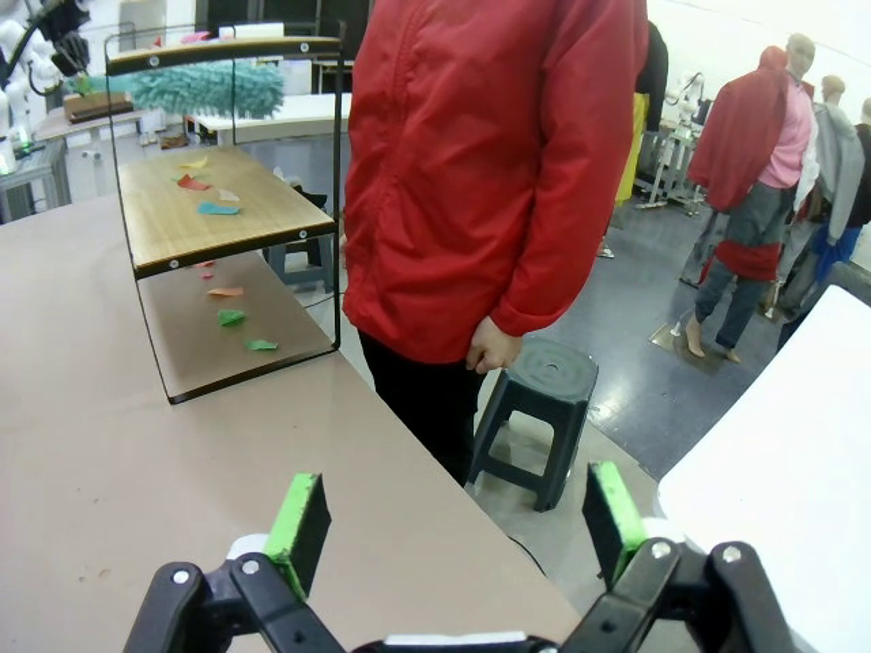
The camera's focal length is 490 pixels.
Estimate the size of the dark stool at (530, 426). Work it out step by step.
Actual size ~ 43.0 cm
Opposite edges: (511, 483), (559, 344)
Size in the image = sqrt((559 - 511)**2 + (483 - 344)**2) = 147 px
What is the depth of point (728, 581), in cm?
7.4
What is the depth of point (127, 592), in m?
0.291
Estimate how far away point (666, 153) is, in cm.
413.6
